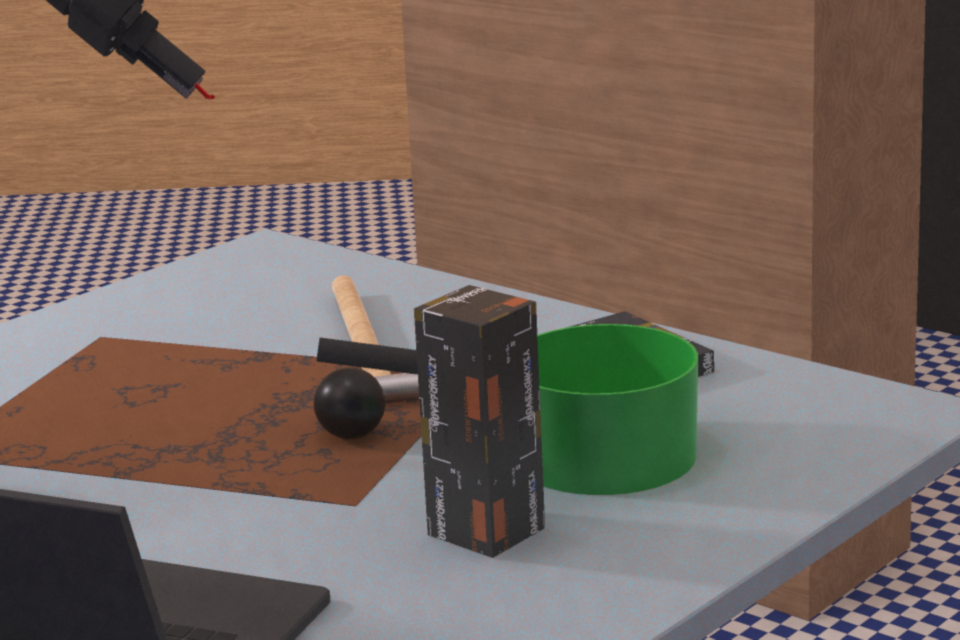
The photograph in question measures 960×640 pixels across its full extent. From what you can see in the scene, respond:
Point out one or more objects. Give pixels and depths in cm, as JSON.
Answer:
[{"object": "ball", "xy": [349, 402], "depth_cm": 190.1}, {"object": "pot", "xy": [594, 424], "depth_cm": 177.7}]

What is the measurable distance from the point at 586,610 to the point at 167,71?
551 millimetres

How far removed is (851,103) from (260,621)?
1.63m

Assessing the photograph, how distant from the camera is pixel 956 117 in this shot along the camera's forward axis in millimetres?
4106

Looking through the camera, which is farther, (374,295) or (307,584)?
(374,295)

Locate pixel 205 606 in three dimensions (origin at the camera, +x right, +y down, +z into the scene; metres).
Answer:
(-0.213, 0.222, 1.619)

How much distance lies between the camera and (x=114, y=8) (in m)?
1.67

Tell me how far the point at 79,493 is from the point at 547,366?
0.44m

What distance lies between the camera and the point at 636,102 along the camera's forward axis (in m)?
3.09

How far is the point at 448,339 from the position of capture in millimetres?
1657

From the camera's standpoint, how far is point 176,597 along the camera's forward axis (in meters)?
1.64

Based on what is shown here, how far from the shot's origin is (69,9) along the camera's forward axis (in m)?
1.69

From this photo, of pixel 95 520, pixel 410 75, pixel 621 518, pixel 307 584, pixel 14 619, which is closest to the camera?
pixel 95 520

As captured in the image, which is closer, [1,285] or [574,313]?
[574,313]

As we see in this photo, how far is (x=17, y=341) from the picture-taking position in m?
2.23

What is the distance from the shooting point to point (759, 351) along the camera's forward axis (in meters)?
2.10

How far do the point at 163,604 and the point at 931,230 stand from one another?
287.0 centimetres

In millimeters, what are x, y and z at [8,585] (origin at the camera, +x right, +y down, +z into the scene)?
(-320, 180, 1415)
